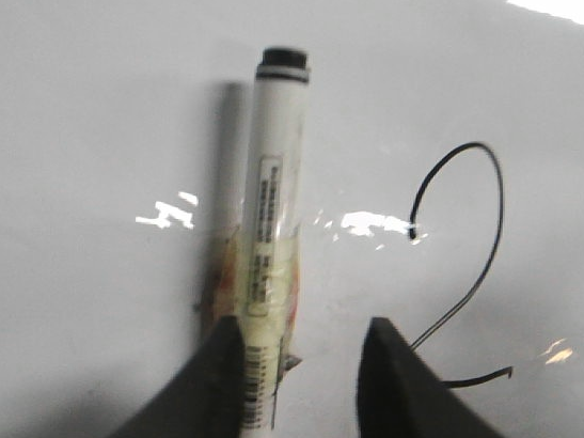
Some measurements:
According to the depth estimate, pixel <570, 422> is 29.3cm from the camera.
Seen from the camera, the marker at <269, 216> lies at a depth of 14.8cm.
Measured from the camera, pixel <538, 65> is 23.0cm away.
